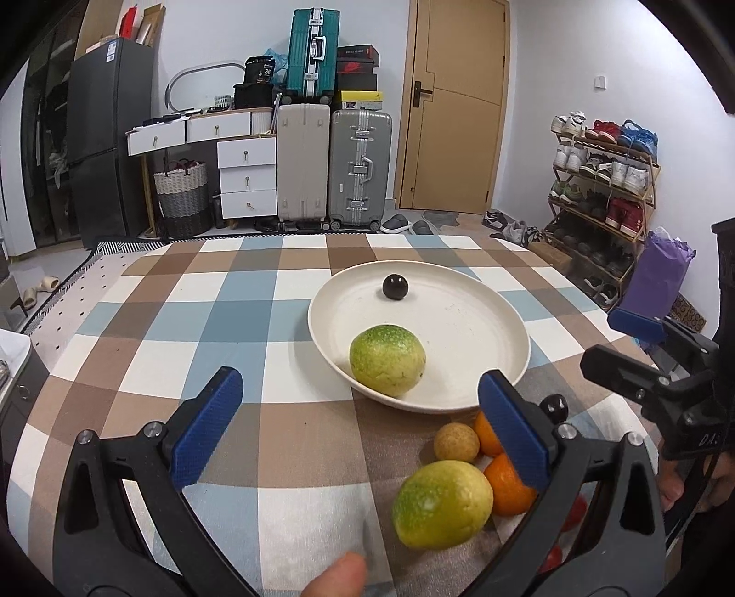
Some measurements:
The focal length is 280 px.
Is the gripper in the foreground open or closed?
The gripper is open, with a wide gap between its blue-padded jaws.

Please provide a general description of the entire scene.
A gripper with blue pads is positioned over a table with a checked cloth, on which there are a round, pale plate and several fruits. Two of the items, a green-yellow fruit and a dark round one, rest on the plate, while others lie beside it. In the background are suitcases, a white desk, a dark refrigerator, a wooden door and a rack of shoes.

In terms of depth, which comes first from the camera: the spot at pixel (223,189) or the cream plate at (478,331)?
the cream plate at (478,331)

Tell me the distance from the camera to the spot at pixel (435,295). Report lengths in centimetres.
34.9 centimetres

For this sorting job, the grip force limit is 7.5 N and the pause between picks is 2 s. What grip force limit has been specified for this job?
7.5 N

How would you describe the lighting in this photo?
The room is evenly and brightly lit.

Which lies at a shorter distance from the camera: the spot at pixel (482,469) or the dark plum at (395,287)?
the spot at pixel (482,469)

